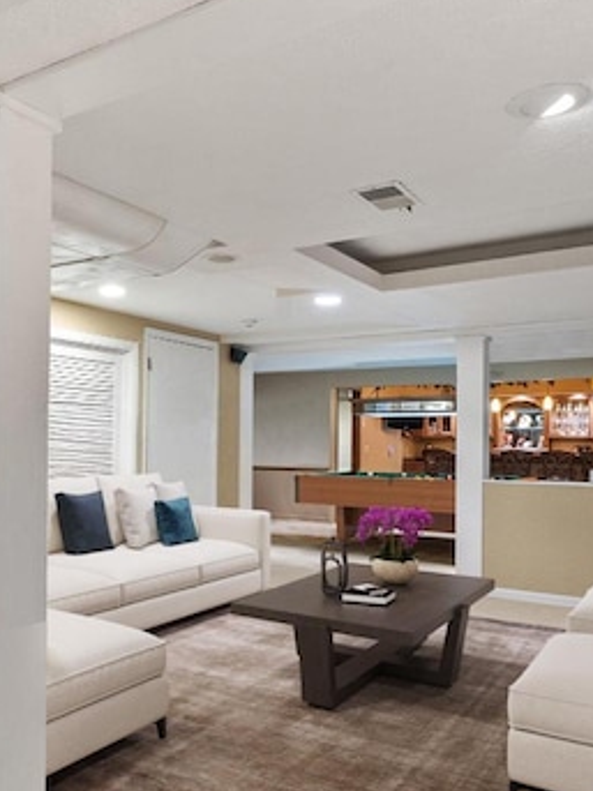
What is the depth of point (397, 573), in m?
3.930
